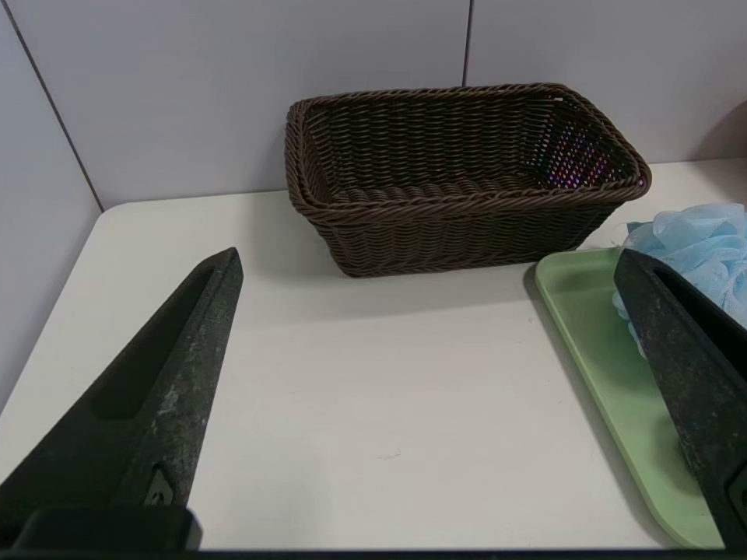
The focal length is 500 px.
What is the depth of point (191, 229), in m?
0.522
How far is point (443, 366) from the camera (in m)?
0.388
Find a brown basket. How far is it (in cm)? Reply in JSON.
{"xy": [462, 176], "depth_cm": 56.8}
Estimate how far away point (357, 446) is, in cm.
34.1
